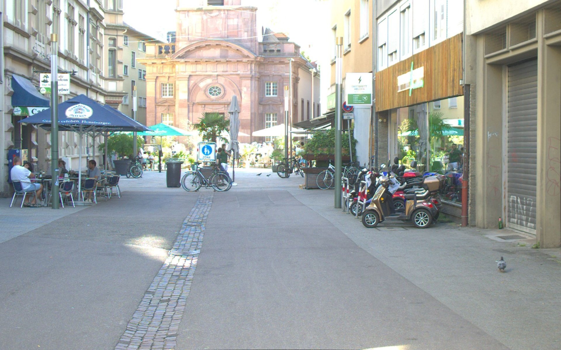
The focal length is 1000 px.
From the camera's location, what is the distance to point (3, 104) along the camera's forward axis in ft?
90.5

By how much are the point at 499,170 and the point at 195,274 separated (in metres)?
7.62

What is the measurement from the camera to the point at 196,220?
22.3 meters

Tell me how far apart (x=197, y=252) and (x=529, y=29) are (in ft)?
22.0

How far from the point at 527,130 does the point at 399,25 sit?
11.2m

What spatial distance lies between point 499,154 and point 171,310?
1020 cm

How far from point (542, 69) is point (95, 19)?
3485 cm

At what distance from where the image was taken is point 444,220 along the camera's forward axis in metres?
20.3

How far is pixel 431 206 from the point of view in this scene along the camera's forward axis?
19.6m

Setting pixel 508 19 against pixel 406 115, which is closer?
pixel 508 19

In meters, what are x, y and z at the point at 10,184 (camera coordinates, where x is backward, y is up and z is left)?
(-30.31, -0.38, 8.10)

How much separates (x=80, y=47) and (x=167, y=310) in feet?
115

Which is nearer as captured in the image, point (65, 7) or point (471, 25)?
point (471, 25)

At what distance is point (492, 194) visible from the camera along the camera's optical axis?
18.9 metres

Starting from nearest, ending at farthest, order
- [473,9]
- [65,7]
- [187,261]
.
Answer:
[187,261] < [473,9] < [65,7]

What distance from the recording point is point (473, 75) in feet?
64.0

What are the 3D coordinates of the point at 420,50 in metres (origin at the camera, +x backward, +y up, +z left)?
(-25.10, 3.03, -3.56)

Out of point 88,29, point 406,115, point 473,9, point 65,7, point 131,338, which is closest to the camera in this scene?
point 131,338

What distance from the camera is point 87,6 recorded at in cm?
4616

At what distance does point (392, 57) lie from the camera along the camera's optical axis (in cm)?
3002

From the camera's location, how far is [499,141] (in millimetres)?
18777

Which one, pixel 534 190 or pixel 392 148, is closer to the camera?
pixel 534 190

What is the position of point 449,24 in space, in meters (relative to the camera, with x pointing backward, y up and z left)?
(-22.16, 3.23, -3.78)
